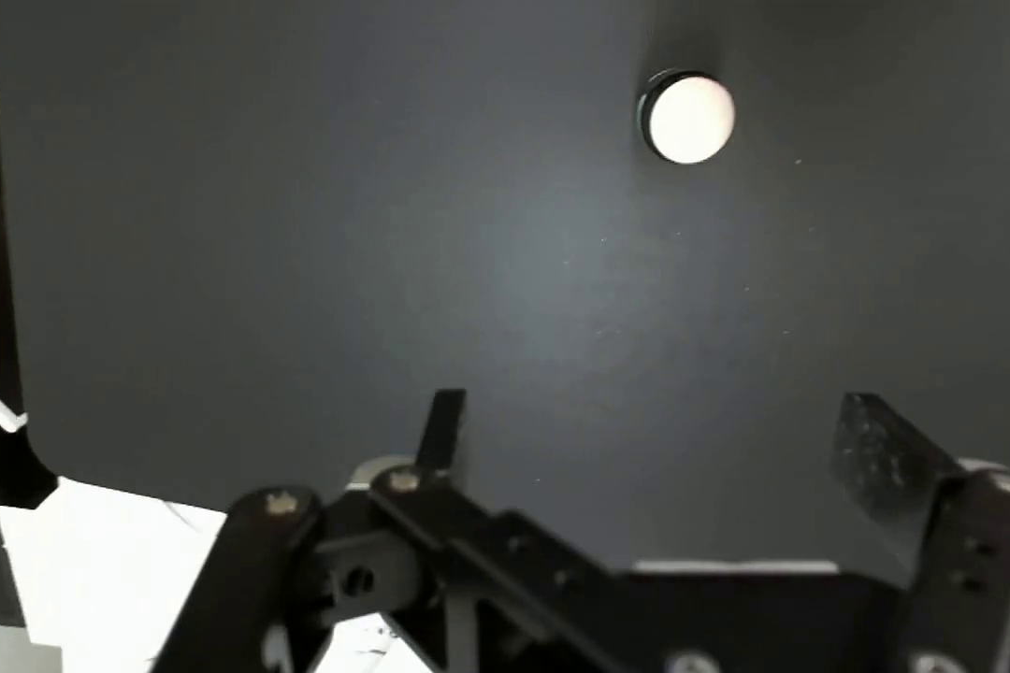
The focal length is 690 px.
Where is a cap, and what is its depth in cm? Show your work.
Location: (692, 121)
Edges: (683, 163), (687, 71)
Size in the image = √((687 − 683)² + (163 − 71)²) = 92 px
Real size ≈ 5.9 cm
Distance = focal length × real size ÷ size in the image = 690 × 5.9 ÷ 92 = 44.3 cm
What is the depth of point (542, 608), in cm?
8.0
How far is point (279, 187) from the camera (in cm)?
62.0
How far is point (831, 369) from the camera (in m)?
0.648
